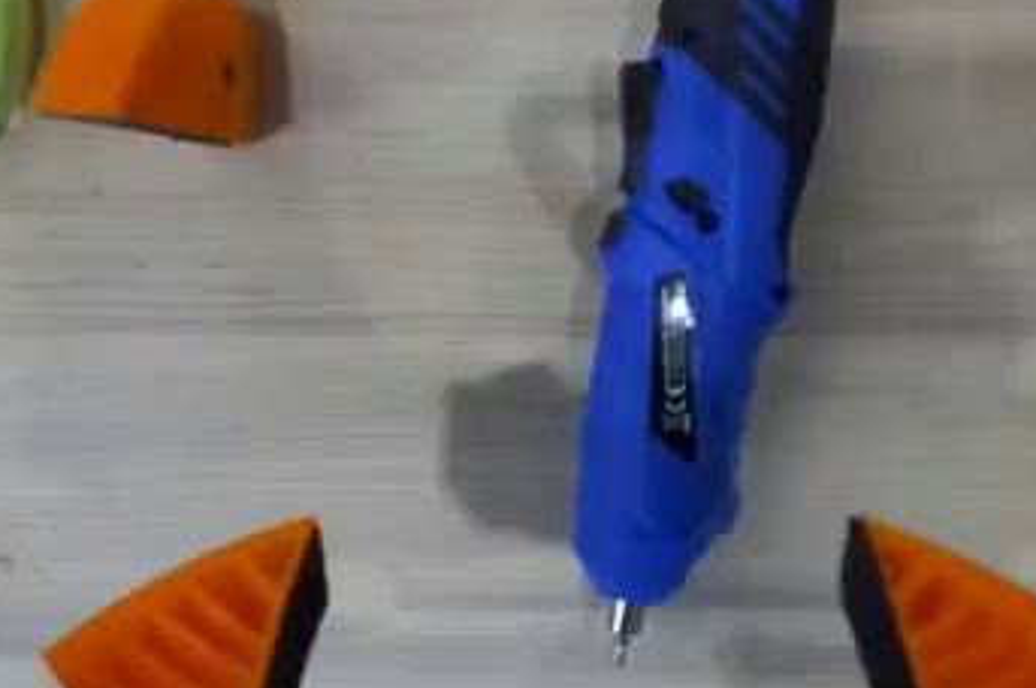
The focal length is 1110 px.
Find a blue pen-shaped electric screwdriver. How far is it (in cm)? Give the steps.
Pixel: (723, 101)
Opposite edges: (606, 305), (773, 327)
Size in the image = √((773 − 606)² + (327 − 305)²) = 168 px
Actual size ≈ 4.7 cm
Distance from the camera = focal length × actual size ÷ size in the image = 1110 × 4.7 ÷ 168 = 31.1 cm
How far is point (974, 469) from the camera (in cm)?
34.5
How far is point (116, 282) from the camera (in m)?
0.344
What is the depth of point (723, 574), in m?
0.358
